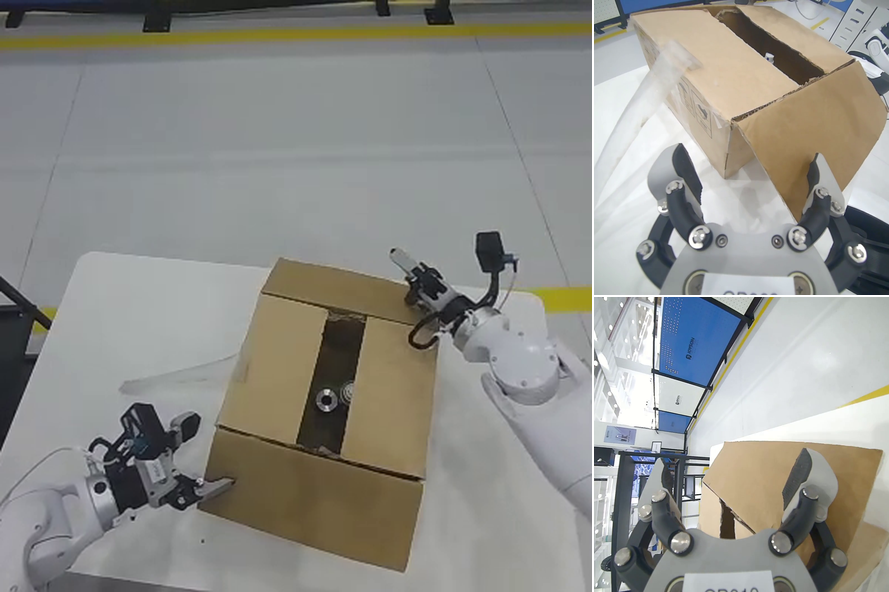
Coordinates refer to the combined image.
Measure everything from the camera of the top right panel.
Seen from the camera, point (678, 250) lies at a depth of 18.7 cm.
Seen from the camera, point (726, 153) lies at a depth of 15.8 cm.
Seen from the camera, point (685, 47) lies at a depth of 15.2 cm.
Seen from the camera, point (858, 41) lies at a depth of 187.3 cm.
